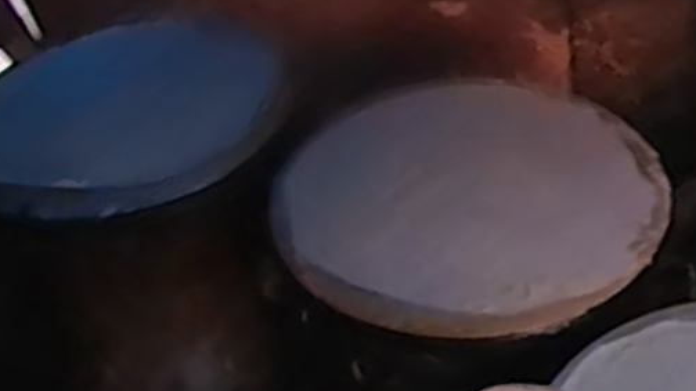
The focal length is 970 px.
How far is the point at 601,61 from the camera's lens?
1.247 meters

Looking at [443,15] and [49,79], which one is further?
[443,15]

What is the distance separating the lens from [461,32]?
50.80 inches

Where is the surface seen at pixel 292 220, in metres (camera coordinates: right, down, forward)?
(-0.053, 0.024, 0.937)

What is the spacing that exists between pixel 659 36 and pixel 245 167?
1.816 ft

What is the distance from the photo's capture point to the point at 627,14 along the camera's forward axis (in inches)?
46.94

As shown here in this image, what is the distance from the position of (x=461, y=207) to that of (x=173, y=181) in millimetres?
294

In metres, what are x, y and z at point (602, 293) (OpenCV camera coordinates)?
(0.221, 0.085, 0.828)

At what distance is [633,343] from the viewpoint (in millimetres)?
769

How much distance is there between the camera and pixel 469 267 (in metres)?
0.857

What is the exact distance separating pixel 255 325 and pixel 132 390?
0.171m

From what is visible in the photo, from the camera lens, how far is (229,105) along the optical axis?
1.049m

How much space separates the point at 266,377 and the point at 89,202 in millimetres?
334

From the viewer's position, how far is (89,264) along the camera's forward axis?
3.431 feet

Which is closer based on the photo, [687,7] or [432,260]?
[432,260]

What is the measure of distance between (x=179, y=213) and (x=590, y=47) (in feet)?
1.911

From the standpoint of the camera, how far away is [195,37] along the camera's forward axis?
3.870 ft

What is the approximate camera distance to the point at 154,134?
1.059 meters

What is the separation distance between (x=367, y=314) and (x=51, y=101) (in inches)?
19.79

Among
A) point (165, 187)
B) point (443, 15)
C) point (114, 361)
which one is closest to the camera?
point (165, 187)

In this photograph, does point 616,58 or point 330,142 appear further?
point 616,58

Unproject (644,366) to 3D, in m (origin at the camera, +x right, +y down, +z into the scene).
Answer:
(0.231, 0.134, 0.741)

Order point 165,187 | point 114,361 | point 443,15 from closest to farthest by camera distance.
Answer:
1. point 165,187
2. point 114,361
3. point 443,15
